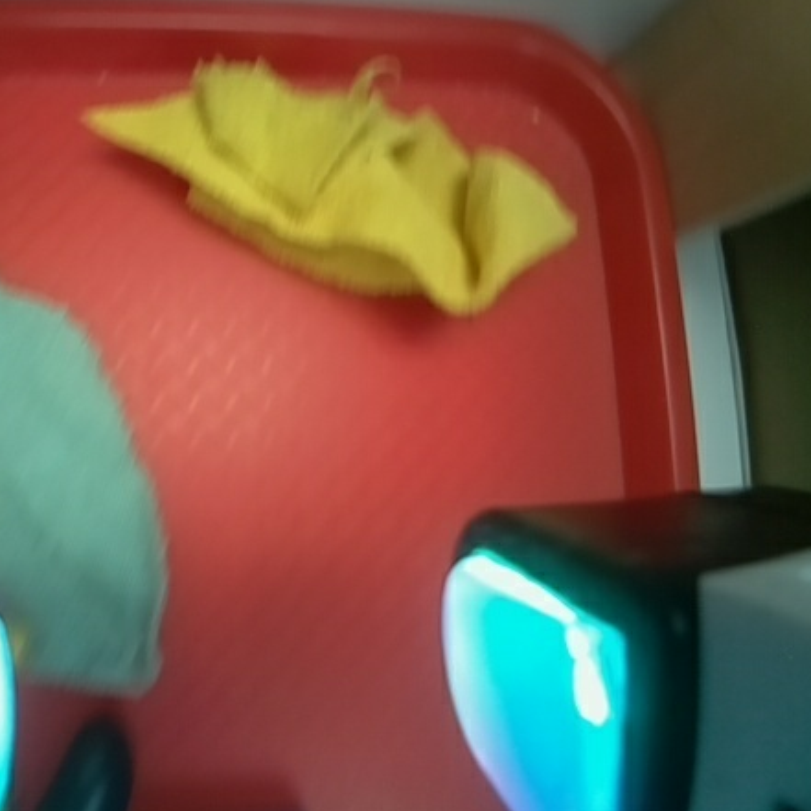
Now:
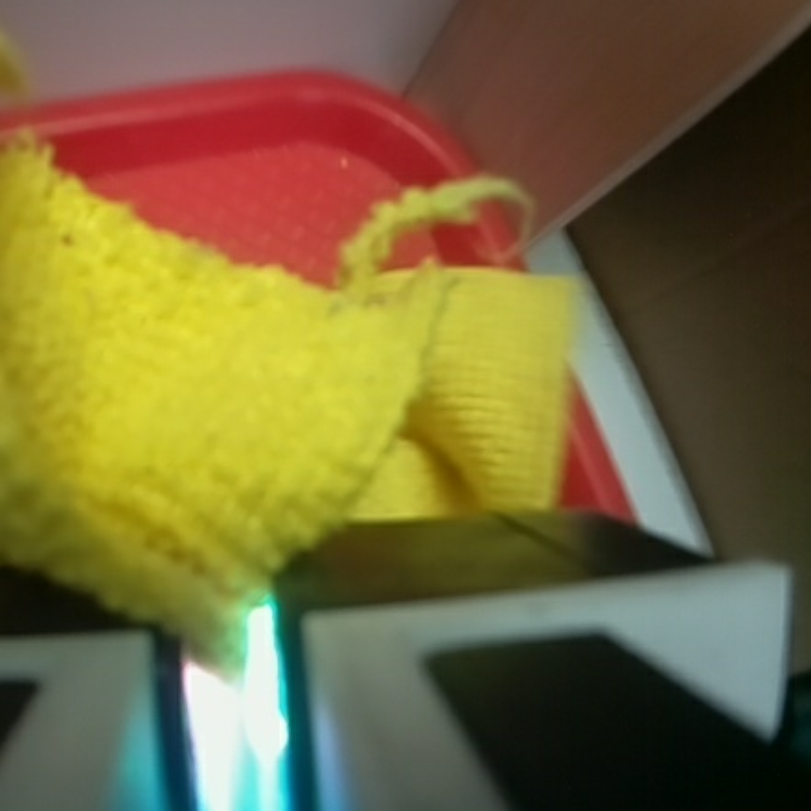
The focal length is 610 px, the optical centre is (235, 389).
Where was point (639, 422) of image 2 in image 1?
[728, 424]
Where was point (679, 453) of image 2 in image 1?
[755, 463]
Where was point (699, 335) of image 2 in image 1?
[808, 362]
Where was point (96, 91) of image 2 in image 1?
[337, 0]
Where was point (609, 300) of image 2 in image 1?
[740, 308]
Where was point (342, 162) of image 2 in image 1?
[534, 117]
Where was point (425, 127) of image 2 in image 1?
[621, 103]
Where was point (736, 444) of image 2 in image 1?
[807, 467]
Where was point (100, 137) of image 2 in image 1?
[330, 42]
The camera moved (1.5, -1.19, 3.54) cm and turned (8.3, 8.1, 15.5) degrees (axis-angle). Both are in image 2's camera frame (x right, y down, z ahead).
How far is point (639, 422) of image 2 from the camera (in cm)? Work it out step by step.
In image 1: (728, 424)
Lens distortion: too large to triangulate
Depth ≈ 21.3 cm
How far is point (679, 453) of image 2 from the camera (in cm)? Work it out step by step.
In image 1: (755, 463)
Lens distortion: too large to triangulate
Depth ≈ 21.1 cm
